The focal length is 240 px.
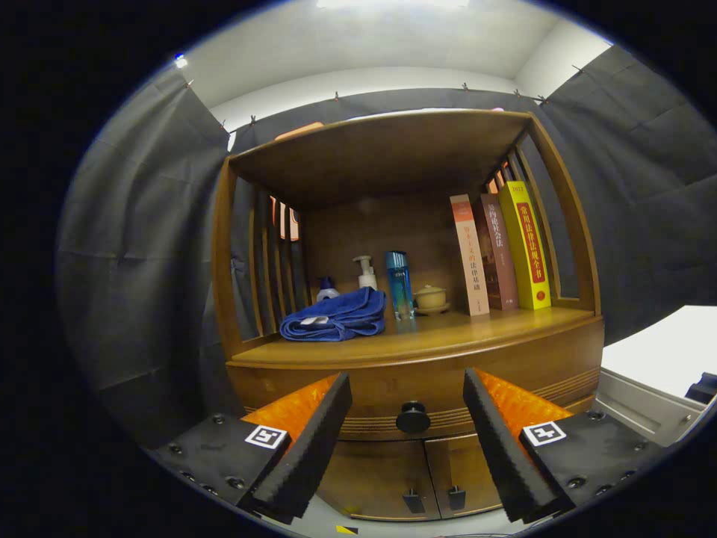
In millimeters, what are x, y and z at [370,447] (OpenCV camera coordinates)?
(0, 286, 257)

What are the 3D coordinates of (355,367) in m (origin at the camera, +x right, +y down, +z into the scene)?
(-0.008, 0.139, 0.282)

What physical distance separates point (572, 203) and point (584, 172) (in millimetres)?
1231

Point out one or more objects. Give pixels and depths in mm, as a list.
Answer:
- crumpled dark blue cloth towel (335,317): 437 mm
- tall translucent blue bottle (398,284): 610 mm
- small cream lidded ceramic pot (432,298): 559 mm
- white pump dispenser bottle (366,272): 654 mm
- small blue-capped bottle (326,288): 662 mm

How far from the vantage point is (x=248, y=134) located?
1.33m

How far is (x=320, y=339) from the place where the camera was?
1.396 ft

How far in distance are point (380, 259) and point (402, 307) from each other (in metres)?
0.17

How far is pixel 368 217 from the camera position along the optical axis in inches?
27.65

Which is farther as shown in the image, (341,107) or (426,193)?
(341,107)

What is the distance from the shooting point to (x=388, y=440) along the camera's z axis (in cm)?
25.6

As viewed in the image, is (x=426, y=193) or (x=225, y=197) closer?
(x=225, y=197)

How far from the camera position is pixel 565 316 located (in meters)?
0.26

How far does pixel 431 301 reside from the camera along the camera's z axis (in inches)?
22.04

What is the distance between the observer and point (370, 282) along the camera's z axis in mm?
647

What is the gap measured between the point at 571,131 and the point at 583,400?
5.623 ft

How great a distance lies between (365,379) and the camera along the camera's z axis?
0.28 meters

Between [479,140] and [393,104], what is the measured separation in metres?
1.18

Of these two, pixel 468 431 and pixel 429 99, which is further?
pixel 429 99
